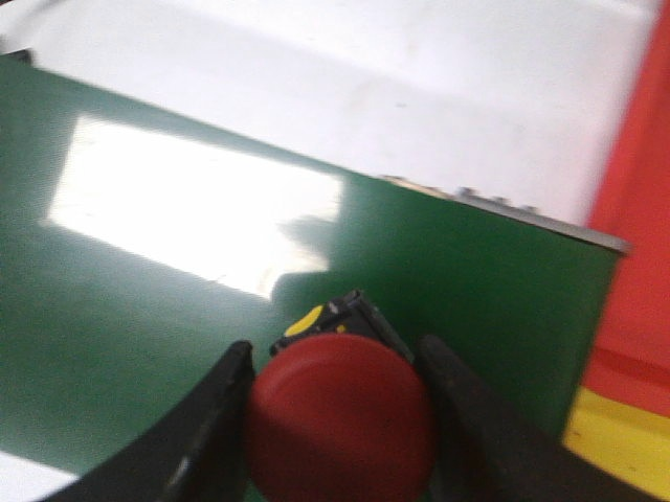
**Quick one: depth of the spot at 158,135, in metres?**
I'd estimate 0.213 m.

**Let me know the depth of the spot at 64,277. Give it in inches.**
It's 8.2 in away.

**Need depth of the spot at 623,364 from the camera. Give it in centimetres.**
Approximately 26.0 cm.

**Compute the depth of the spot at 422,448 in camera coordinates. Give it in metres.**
Its depth is about 0.092 m.

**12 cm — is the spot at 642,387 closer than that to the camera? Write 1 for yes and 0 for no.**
0

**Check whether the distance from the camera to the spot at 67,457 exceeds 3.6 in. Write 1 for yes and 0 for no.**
1

